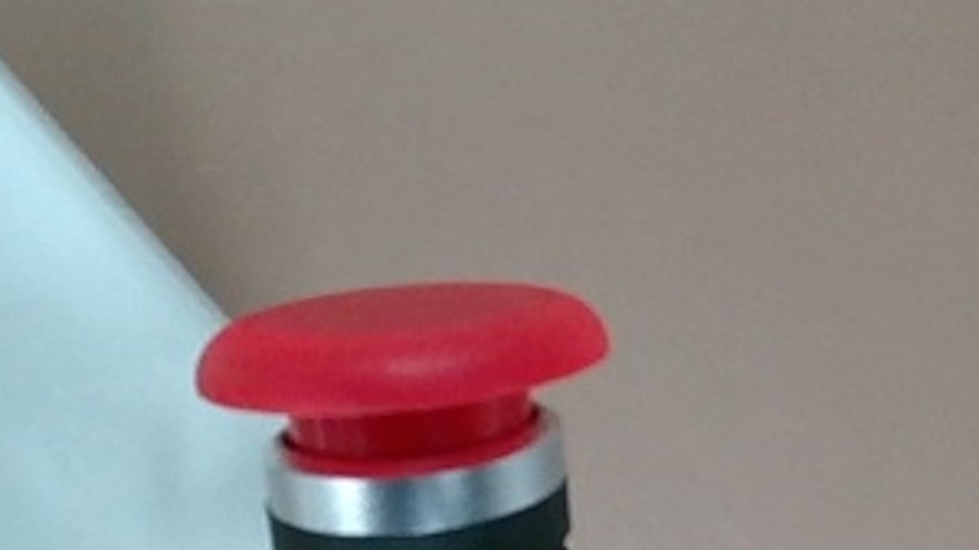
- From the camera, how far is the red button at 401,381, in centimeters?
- ~12.1 centimeters
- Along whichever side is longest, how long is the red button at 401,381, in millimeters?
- ~40 millimeters
